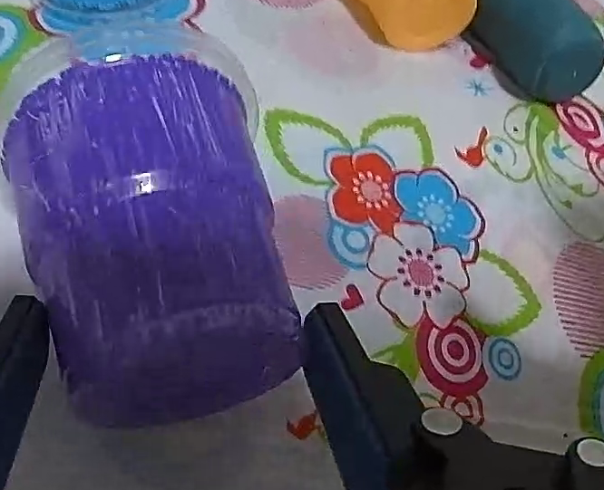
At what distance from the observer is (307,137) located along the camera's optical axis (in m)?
0.224

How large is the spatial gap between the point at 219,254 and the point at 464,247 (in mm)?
133

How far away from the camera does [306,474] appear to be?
0.496 feet

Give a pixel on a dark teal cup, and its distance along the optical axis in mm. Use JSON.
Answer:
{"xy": [529, 17], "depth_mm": 257}

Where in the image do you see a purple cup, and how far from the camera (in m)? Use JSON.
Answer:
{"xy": [152, 239], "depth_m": 0.104}

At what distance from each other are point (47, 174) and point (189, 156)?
0.031 meters

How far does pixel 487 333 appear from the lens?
0.194 metres

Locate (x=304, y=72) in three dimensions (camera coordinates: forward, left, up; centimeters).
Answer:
(24.6, -0.3, 7.8)

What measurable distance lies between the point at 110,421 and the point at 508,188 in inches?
7.63

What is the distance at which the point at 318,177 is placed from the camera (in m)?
0.213

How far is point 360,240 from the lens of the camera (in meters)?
0.201

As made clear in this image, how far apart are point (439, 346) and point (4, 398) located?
0.467 ft

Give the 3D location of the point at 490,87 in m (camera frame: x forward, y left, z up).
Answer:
(0.282, -0.105, 0.080)

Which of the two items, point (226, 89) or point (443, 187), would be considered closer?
point (226, 89)

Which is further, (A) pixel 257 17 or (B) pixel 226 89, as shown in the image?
(A) pixel 257 17

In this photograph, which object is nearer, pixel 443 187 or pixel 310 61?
pixel 443 187

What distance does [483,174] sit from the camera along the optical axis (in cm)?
24.0

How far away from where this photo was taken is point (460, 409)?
0.175 m

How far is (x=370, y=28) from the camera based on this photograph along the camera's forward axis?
0.281 metres
